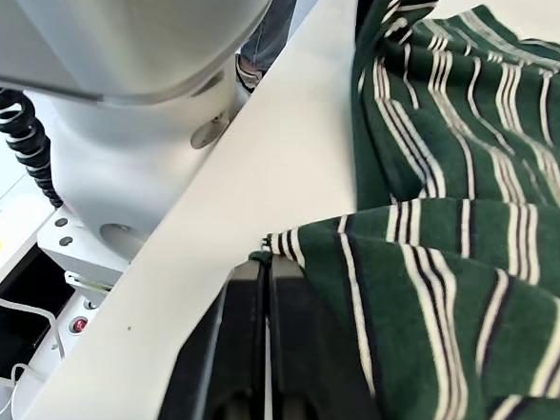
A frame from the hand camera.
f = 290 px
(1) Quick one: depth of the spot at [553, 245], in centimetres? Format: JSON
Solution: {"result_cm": 10.8}
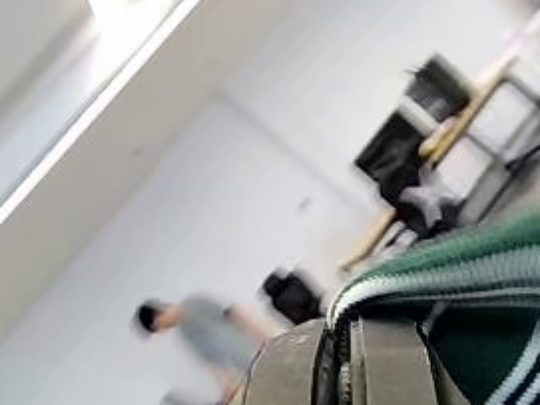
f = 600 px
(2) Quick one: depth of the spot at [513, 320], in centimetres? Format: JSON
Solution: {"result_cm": 8.9}
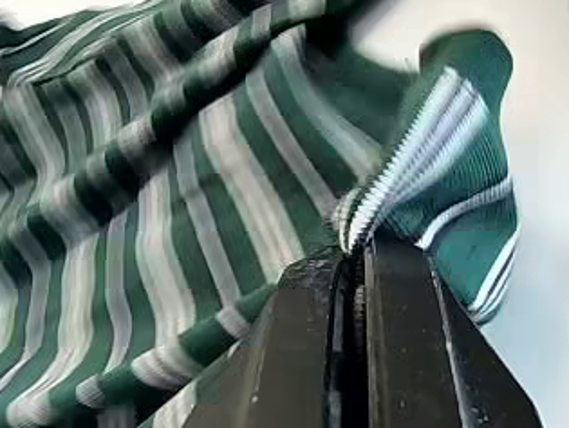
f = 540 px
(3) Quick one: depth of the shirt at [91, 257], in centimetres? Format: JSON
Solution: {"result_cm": 22.6}
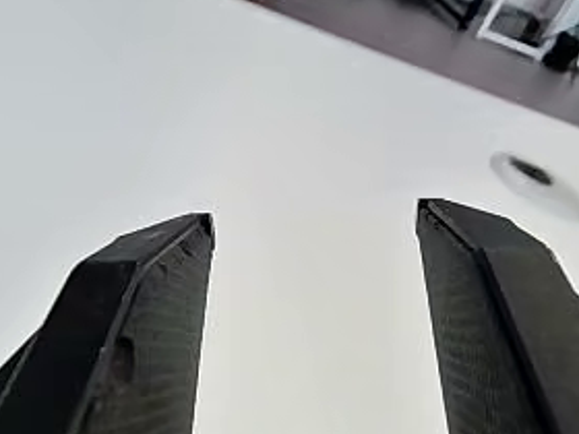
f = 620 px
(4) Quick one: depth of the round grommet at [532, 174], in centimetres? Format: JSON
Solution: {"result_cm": 49.3}
